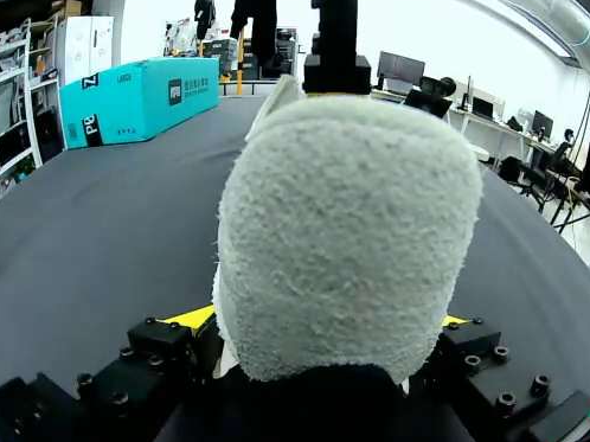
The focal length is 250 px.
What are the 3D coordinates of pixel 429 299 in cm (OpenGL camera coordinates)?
(3.0, -1.8, -4.9)

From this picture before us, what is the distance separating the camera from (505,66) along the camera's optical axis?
2.160 m

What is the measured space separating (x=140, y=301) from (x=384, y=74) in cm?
321.0

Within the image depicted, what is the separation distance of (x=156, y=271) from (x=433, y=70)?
360.1 centimetres

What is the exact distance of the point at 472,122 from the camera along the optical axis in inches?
101.93

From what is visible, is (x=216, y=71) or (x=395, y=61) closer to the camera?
(x=216, y=71)

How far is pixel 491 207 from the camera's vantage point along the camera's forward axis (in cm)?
25.1

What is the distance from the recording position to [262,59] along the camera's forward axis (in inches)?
81.02

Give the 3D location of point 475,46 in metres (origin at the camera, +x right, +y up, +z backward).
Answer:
(2.454, 2.435, -2.140)

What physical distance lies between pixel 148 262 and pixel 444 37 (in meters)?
3.782

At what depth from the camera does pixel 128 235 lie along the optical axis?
17.9 centimetres

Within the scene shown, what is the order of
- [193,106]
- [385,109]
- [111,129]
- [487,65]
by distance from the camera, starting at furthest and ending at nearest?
[487,65] > [193,106] > [111,129] > [385,109]

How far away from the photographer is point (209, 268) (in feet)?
0.523

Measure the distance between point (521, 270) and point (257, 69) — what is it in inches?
112.02

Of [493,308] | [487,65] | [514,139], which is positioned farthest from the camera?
[514,139]

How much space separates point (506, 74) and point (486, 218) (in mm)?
4140

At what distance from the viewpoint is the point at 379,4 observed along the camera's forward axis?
82.70 inches

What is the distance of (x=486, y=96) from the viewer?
7.878ft

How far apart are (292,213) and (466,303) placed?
157 mm

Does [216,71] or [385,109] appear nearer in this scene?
[385,109]

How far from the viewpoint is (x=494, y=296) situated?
137mm

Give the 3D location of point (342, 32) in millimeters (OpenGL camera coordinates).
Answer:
(17, 73, -75)
